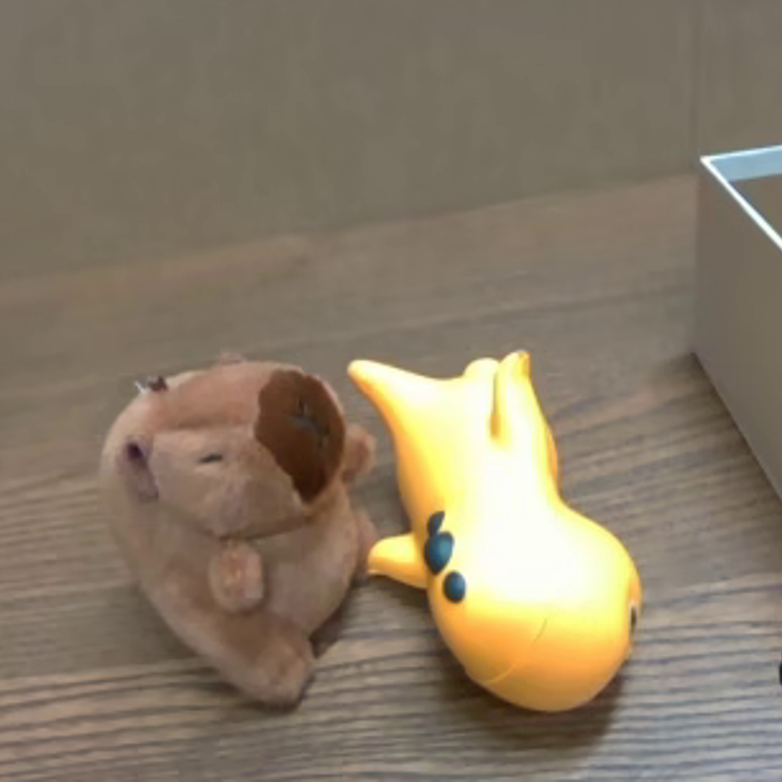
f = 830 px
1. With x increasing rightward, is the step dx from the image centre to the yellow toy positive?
yes
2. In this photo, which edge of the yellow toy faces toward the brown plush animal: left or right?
left
